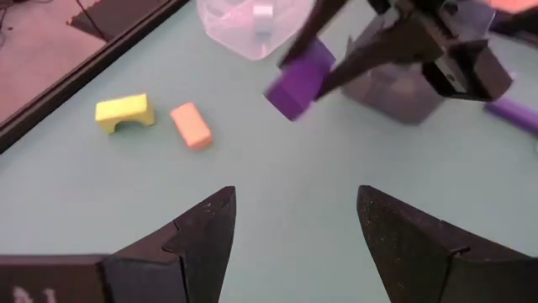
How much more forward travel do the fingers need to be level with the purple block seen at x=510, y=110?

Around 10 inches to go.

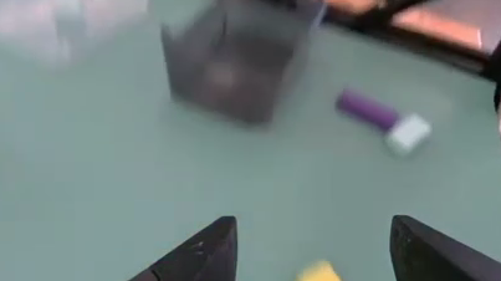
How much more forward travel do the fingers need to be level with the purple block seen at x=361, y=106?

Around 15 inches to go.

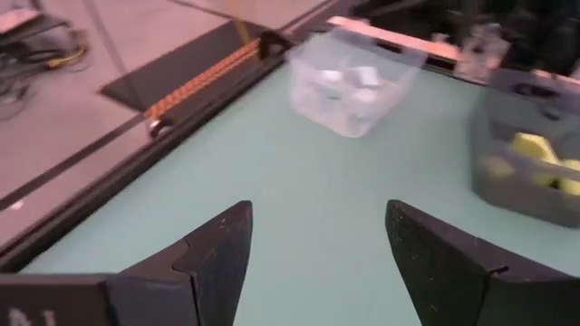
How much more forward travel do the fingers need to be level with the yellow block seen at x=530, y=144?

Around 10 inches to go.

